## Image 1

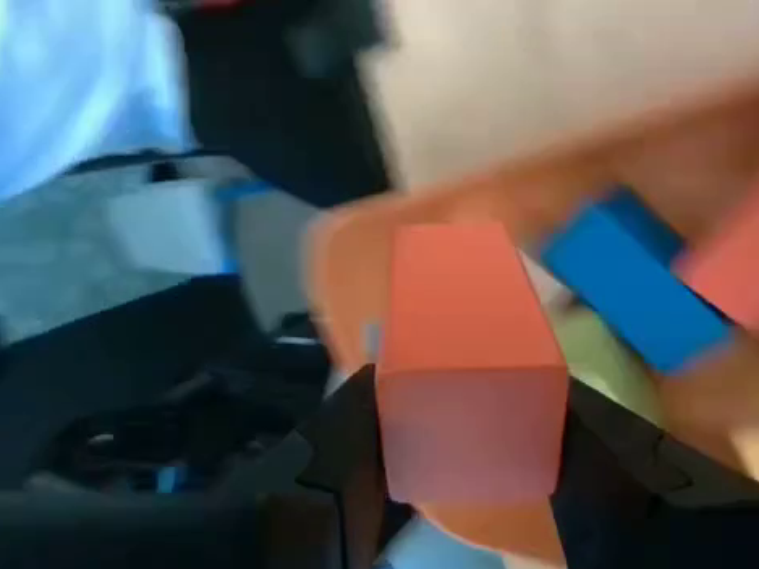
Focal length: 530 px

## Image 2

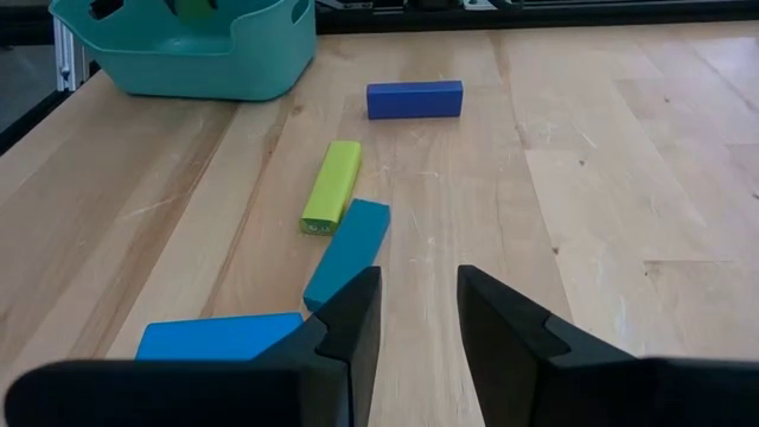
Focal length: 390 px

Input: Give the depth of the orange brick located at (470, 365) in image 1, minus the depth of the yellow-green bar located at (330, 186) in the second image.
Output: -168 mm
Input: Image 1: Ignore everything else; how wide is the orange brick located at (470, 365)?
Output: 28 mm
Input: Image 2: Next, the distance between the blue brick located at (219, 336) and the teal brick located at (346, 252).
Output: 75 mm
